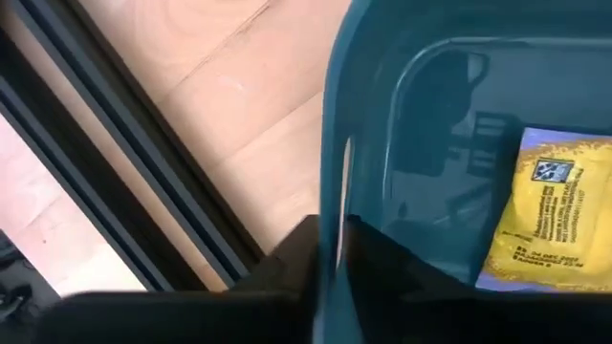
Q1. What depth would a depth sensor at the camera report for the black frame rail @ (157,170), in centimeters? Round it. Number only.
A1. 16

Q2. What depth would a depth sensor at the camera report for the point at (120,76), in centimeters? Round it. Number only.
A2. 16

Q3. What depth would a depth sensor at the camera report for the point at (469,99), in centimeters? Round it. Number only.
A3. 13

Q4. What depth would a depth sensor at the camera report for the point at (591,48), in centimeters? Round it. Number only.
A4. 11

Q5. What depth would a depth sensor at the camera report for the point at (565,18), in centimeters? Round it. Number only.
A5. 11

Q6. What depth would a depth sensor at the camera report for the point at (448,214), in centimeters? Round it. Number only.
A6. 14

Q7. Which is the more faraway one, the point at (65,208) or the point at (426,82)?
A7. point at (65,208)

Q8. Please determine how far apart the point at (565,18) and the black frame rail @ (157,170) are. In centimeters, please. Round it. Number only.
A8. 19

